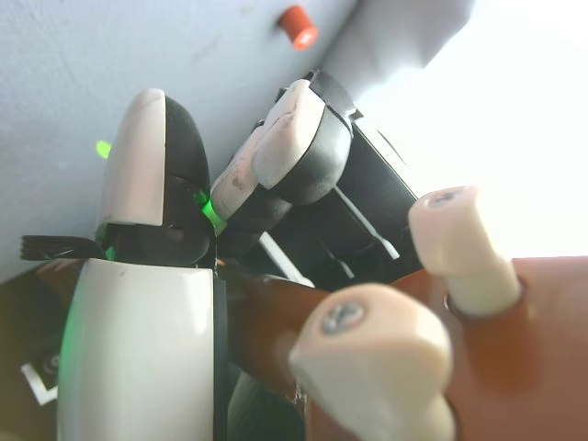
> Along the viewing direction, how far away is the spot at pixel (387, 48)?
36.6 centimeters.
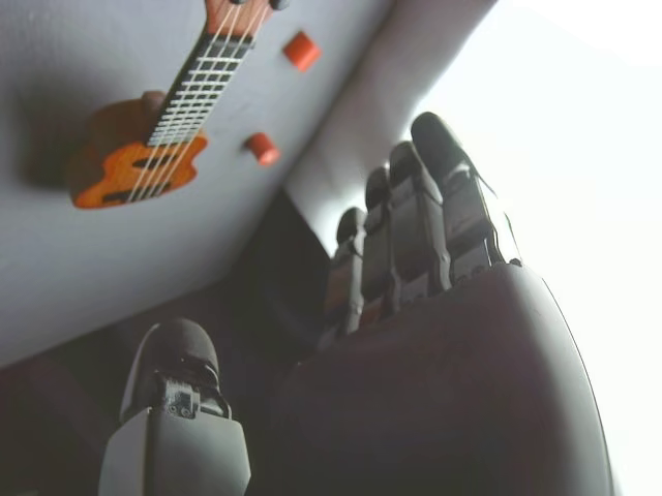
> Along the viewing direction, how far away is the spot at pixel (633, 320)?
40.2 centimeters.
